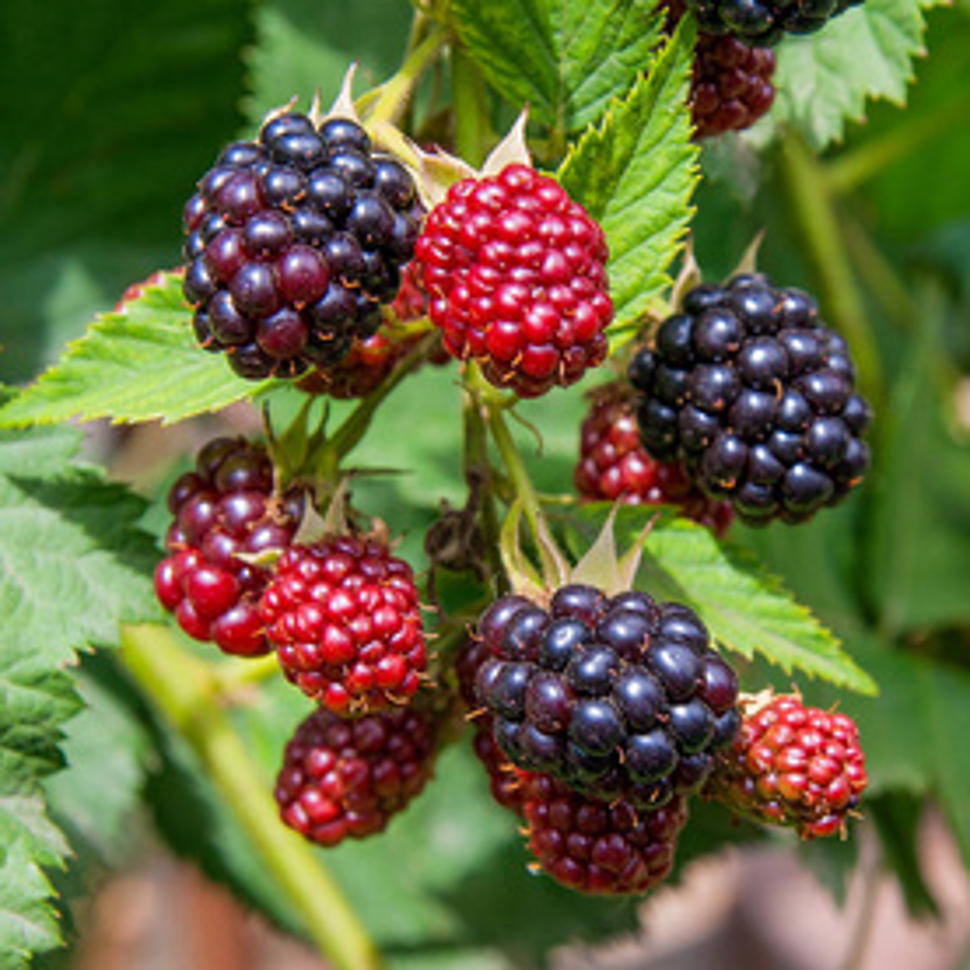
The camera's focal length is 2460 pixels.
width of the dark purple blackberry located at (295,246) - 0.022 m.
camera range to the dark purple blackberry located at (295,246) - 0.201 m.
